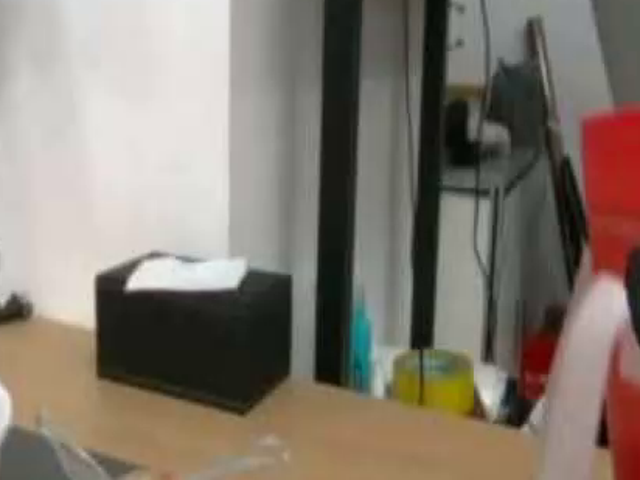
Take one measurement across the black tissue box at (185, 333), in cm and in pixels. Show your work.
Real size ≈ 22.4 cm
Endpoints: (97, 321), (289, 347)
Size in pixels = √((289 - 97)² + (347 - 321)²) = 194 px
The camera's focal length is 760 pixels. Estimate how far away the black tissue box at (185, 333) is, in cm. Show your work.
Distance from the camera = focal length · real size / size in pixels = 760 · 22.4 / 194 = 87.8 cm
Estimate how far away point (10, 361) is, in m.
0.939
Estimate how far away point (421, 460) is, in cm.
73.3
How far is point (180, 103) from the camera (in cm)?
94.2
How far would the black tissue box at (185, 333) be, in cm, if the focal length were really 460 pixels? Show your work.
Distance from the camera = focal length · real size / size in pixels = 460 · 22.4 / 194 = 53.1 cm
